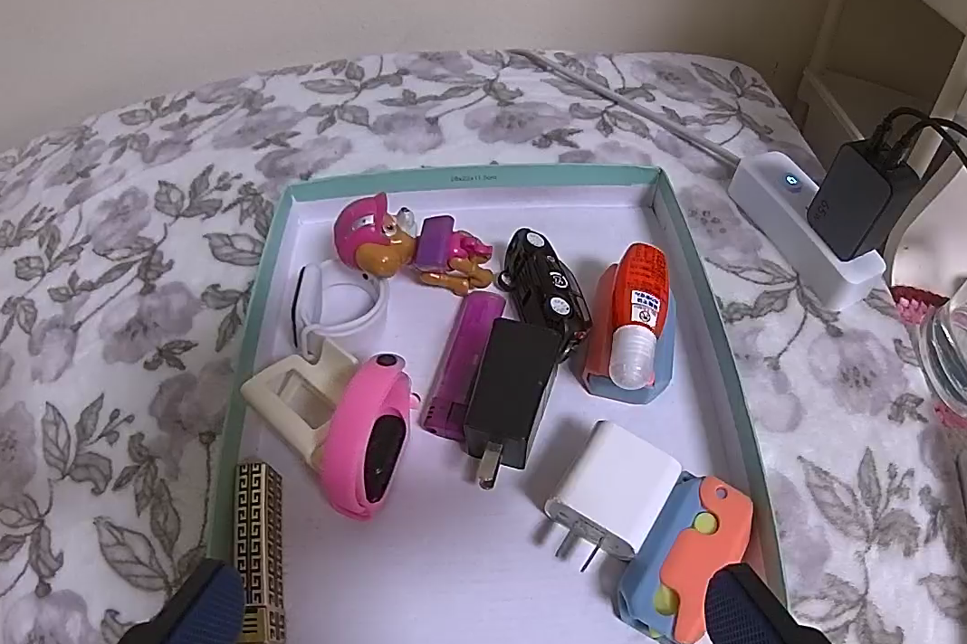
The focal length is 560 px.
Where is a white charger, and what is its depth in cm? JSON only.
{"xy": [610, 488], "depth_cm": 21.3}
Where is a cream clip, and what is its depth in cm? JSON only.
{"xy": [293, 402], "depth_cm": 23.9}
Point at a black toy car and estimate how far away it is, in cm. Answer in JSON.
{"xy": [547, 289], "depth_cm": 25.5}
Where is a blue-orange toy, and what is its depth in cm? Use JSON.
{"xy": [687, 561], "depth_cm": 20.3}
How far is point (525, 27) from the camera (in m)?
0.440
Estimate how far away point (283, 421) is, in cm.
23.0
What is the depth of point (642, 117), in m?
0.382
